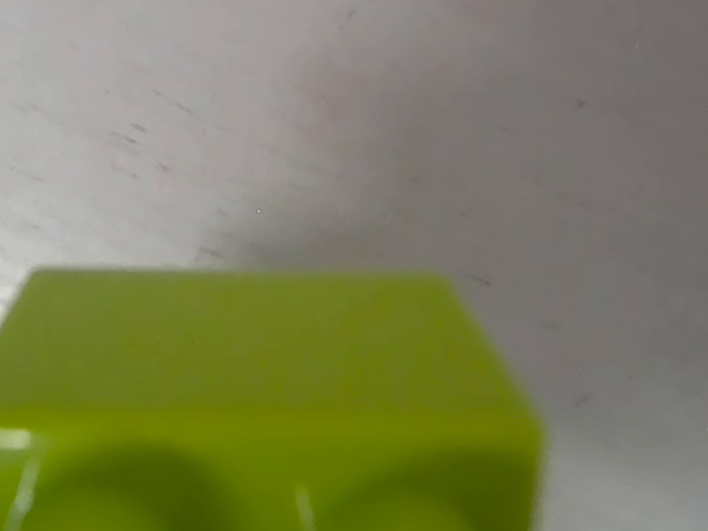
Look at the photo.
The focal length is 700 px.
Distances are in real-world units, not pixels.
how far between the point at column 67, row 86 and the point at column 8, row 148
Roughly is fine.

~14 mm

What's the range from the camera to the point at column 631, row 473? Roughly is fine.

Approximately 137 mm.

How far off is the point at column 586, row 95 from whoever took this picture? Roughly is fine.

The point at column 586, row 95 sits about 115 mm away.

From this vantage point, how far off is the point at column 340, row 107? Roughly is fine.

The point at column 340, row 107 sits about 111 mm away.

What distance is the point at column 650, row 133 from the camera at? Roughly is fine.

That's 118 mm.

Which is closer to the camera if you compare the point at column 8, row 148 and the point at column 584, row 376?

Pretty sure it's the point at column 8, row 148.

